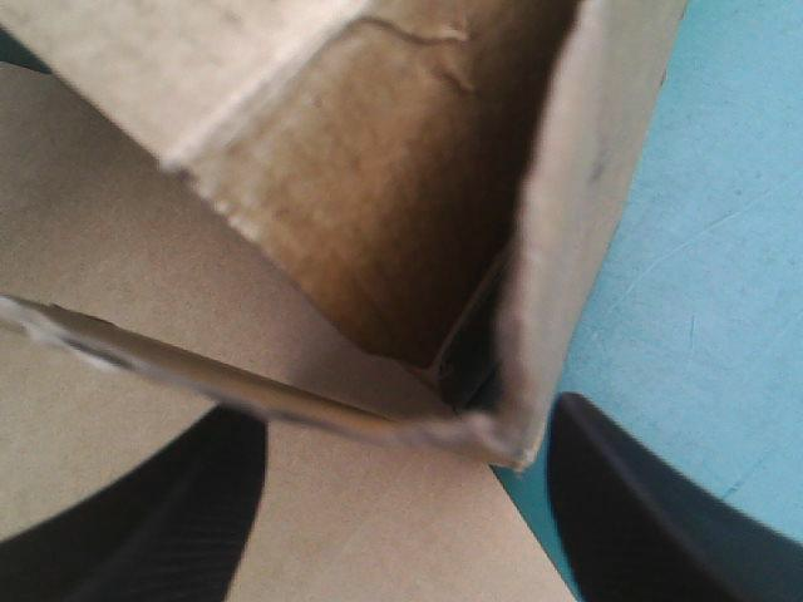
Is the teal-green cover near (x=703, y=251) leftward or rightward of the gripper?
right

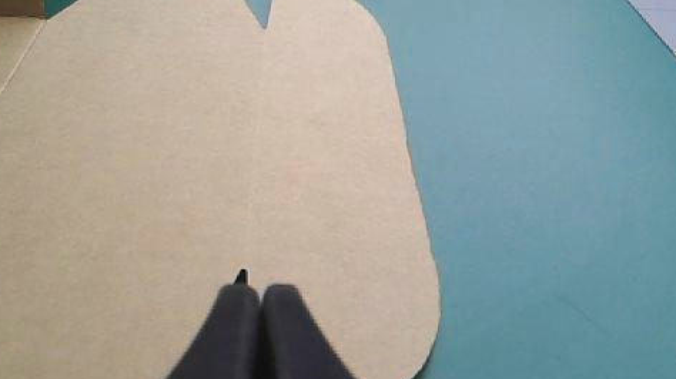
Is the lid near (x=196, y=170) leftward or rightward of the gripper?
left

